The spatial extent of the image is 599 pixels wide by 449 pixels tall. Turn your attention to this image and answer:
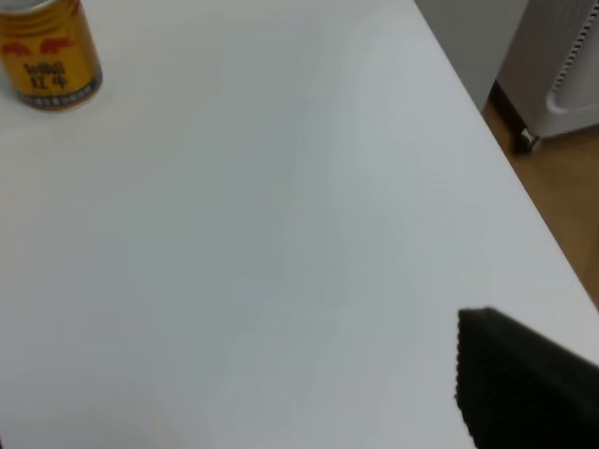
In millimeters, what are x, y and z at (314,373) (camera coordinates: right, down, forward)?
(8, 79, 352)

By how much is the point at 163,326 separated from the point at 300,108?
0.604 feet

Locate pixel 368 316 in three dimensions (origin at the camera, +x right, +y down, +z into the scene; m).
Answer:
(0.039, 0.051, 0.371)

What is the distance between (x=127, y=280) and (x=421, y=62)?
0.266 m

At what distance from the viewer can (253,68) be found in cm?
48.3

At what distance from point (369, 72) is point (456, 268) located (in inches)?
6.73

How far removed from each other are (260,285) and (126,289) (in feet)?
0.252

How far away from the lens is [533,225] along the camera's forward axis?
410 millimetres

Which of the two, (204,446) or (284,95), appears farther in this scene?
(284,95)

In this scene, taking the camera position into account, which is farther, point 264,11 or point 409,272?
point 264,11

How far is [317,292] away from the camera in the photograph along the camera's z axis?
38.0cm

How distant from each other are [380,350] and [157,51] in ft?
0.918

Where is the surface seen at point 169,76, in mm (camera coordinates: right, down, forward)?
(-93, -107, 477)

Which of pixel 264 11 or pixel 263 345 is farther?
pixel 264 11

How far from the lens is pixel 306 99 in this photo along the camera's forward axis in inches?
18.37

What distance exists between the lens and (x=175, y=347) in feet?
1.176

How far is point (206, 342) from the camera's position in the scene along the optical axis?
0.360 metres

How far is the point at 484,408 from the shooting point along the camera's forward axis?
4.19 inches

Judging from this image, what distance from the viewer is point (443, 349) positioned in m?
0.361

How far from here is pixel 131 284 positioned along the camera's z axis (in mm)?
380

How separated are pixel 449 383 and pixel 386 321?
46mm
